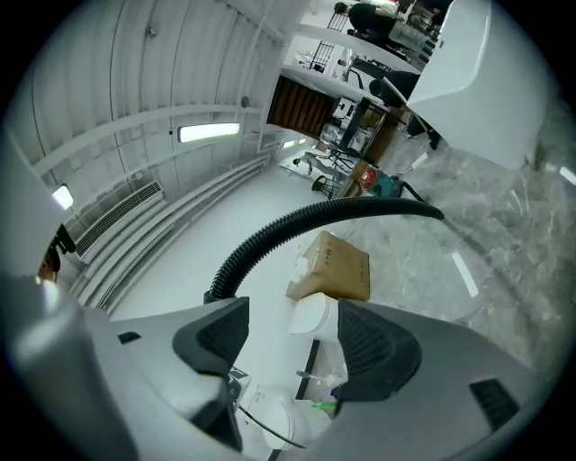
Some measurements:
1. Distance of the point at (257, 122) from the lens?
2.82 m
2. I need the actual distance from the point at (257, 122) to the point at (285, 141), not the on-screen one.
1.93 m
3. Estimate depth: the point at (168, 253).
1.56 m
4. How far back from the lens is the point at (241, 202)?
2.71 m
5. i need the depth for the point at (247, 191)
3.01 m
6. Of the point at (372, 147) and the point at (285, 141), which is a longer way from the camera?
the point at (285, 141)
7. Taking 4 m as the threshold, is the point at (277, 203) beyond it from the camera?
nope
